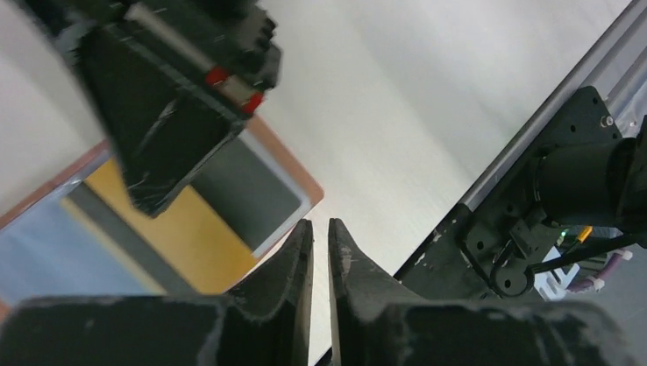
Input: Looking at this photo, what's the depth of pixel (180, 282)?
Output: about 19.6 centimeters
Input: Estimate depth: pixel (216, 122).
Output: about 14.0 centimeters
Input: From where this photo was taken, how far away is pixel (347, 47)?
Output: about 24.9 centimeters
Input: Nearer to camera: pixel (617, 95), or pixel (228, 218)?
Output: pixel (228, 218)
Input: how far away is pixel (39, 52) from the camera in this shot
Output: about 18.5 centimeters
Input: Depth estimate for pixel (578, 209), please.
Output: about 26.3 centimeters
